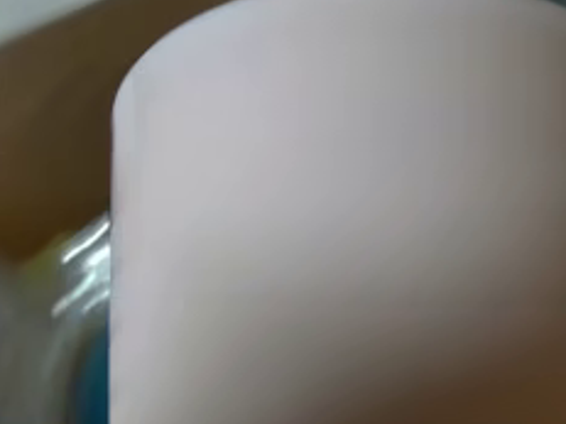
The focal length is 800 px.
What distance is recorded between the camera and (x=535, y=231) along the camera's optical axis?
0.242 ft

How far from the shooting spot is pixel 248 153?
0.080 meters

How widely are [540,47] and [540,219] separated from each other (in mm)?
18

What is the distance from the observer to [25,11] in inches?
31.34

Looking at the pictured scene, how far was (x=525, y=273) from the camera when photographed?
0.239 ft

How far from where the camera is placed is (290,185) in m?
0.077

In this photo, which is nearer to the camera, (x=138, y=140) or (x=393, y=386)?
(x=393, y=386)

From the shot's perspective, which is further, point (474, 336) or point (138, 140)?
point (138, 140)

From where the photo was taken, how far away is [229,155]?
0.265 feet

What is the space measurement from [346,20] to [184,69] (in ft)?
0.062

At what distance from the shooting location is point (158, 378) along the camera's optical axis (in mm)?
82

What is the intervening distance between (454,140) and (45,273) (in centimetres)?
55.3

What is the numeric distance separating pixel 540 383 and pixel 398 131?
0.027 meters

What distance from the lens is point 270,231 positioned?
0.251 feet

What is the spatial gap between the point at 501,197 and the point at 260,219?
0.075 ft

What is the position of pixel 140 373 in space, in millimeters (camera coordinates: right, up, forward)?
(-14, -17, 85)

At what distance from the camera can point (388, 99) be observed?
77 millimetres

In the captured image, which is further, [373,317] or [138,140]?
[138,140]

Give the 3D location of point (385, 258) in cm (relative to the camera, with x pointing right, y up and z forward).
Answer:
(1.0, -0.4, 7.3)

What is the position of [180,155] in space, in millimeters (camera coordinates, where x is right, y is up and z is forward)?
(-10, 6, 86)

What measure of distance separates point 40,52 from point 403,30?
76.2cm
